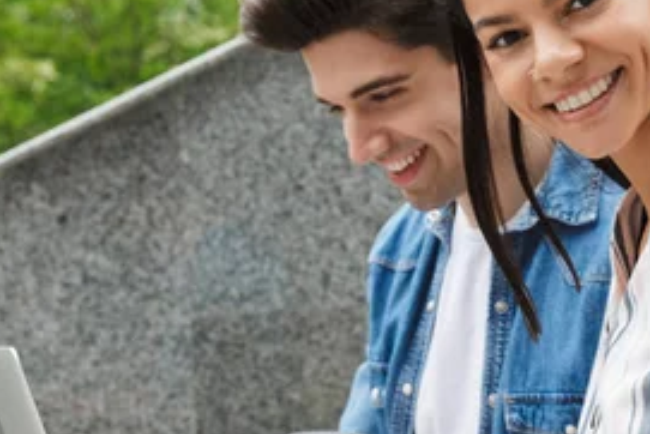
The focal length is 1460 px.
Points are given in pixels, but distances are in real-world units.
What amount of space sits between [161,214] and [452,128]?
108 cm

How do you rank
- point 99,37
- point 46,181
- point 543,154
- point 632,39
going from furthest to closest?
point 99,37
point 46,181
point 543,154
point 632,39

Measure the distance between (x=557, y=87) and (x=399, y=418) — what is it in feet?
3.34

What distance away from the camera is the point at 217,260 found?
3.31m

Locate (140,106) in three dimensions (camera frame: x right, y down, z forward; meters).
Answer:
(-0.41, -0.25, 3.27)

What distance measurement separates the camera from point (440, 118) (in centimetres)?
238

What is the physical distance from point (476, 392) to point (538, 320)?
7.0 inches

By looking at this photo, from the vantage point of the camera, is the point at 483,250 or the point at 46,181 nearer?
the point at 483,250

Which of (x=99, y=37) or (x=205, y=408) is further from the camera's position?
(x=99, y=37)

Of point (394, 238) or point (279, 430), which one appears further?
point (279, 430)

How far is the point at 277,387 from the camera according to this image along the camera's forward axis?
3318mm

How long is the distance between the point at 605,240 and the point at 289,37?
2.18 feet

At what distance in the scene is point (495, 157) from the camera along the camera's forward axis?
2384 millimetres

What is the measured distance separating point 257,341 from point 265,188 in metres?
0.35

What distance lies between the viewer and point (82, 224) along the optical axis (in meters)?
3.24

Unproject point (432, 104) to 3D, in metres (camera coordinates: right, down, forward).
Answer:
(0.18, -0.18, 2.39)

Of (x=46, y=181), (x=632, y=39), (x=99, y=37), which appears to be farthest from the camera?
(x=99, y=37)

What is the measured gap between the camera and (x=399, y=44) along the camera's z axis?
236cm

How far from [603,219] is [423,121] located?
36 centimetres

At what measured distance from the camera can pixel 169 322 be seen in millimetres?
3265

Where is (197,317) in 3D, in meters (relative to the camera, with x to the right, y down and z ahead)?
(-0.29, 0.23, 3.28)

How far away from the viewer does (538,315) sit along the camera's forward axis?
2.23 m

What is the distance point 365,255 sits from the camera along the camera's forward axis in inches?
132
